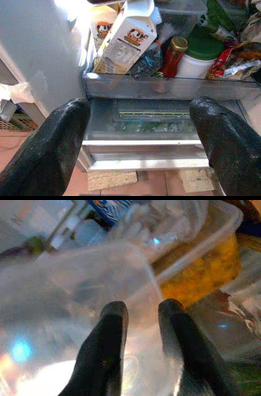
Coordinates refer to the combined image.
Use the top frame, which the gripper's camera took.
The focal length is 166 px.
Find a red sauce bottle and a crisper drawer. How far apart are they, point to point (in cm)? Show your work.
Red sauce bottle: pixel (173, 54), depth ≈ 35.0 cm
Crisper drawer: pixel (154, 121), depth ≈ 46.3 cm
Difference across the image ≈ 15.8 cm
Depth difference = 46.3 − 35.0 = 11.3 cm
Straight-line distance = √(difference across the image² + depth difference²) = √(15.8² + 11.3²) = 19.4 cm
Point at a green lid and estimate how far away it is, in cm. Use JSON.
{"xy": [200, 57], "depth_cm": 36.0}
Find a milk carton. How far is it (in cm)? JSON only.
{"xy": [122, 38], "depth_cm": 30.2}
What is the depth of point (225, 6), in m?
0.37
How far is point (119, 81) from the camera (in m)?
0.39
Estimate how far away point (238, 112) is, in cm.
49.4
